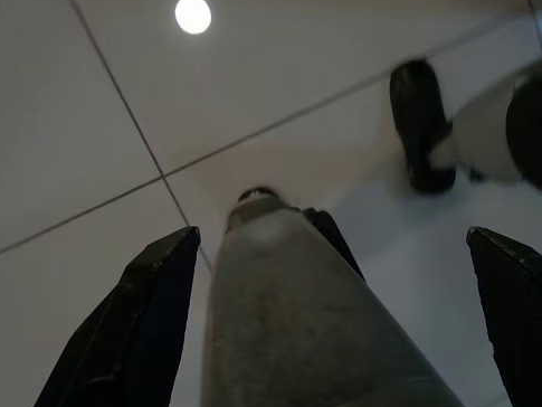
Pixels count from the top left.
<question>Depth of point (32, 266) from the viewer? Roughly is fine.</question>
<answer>0.62 metres</answer>
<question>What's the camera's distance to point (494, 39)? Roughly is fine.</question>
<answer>0.62 metres</answer>
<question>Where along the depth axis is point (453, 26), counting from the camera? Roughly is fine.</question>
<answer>0.62 metres</answer>
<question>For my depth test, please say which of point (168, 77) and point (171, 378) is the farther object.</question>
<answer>point (168, 77)</answer>
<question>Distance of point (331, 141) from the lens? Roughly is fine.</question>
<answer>0.63 metres</answer>
